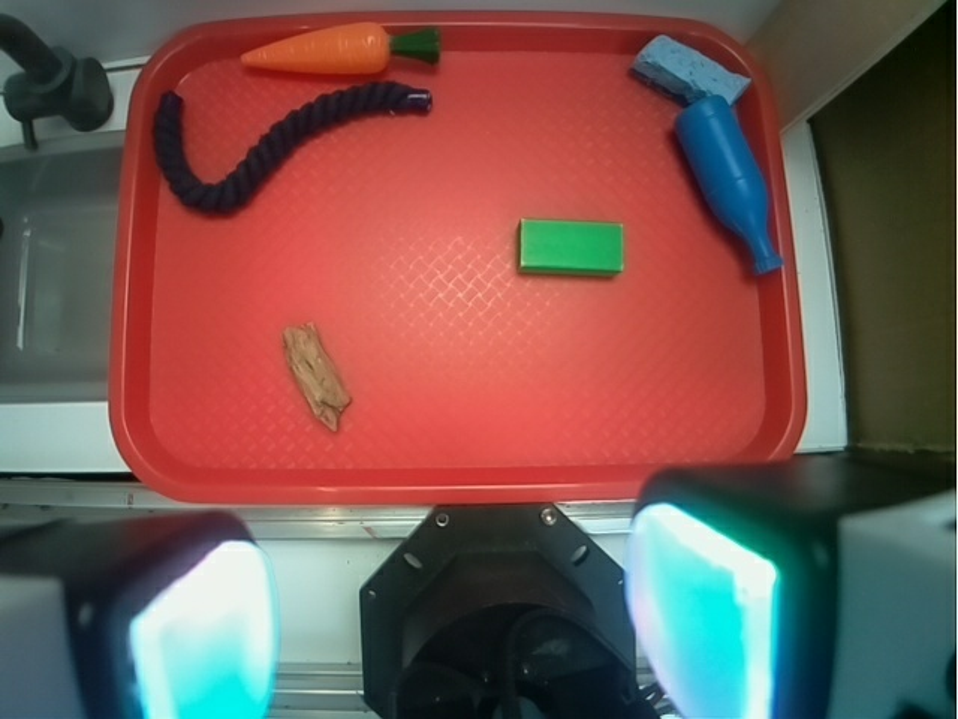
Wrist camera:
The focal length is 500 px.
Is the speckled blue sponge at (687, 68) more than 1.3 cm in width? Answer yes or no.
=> Yes
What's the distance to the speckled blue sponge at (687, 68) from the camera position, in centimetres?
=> I'd say 29.5 cm.
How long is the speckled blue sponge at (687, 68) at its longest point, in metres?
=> That's around 0.066 m.
